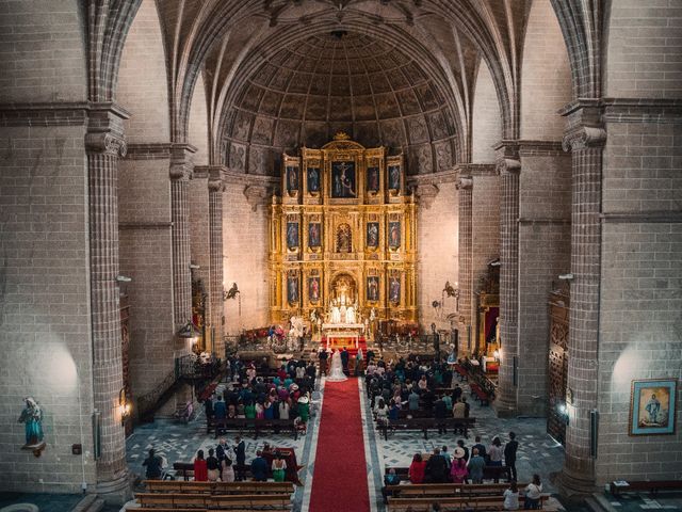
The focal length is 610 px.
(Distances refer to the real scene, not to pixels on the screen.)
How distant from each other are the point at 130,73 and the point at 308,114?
56.7ft

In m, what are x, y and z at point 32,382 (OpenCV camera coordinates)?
(-7.63, 3.12, 15.12)

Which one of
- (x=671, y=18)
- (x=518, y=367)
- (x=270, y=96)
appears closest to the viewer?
(x=671, y=18)

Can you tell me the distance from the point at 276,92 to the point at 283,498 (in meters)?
26.8

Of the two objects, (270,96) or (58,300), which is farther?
(270,96)

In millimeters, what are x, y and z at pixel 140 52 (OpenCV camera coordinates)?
(-6975, -7049, 21234)

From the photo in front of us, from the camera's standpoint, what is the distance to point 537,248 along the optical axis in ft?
71.1

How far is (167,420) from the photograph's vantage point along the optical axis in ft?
73.4

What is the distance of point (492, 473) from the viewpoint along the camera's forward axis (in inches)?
629

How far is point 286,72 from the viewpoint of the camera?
35.3 m

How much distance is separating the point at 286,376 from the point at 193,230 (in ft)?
30.0

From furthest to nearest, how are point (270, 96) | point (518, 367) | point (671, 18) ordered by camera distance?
1. point (270, 96)
2. point (518, 367)
3. point (671, 18)

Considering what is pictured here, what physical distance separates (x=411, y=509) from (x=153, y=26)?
17.1m

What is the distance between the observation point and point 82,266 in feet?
49.0

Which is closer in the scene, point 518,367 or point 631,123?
point 631,123

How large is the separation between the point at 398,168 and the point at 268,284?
10.6 meters

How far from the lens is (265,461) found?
15.5 meters

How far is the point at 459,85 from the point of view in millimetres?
30000

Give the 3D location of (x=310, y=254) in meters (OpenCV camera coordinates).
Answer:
(-1.87, -0.10, 37.59)

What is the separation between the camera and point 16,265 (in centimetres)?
1504

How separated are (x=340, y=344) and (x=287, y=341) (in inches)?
135

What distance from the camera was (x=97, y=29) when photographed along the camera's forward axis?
48.7 ft

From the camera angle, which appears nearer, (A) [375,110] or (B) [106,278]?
(B) [106,278]
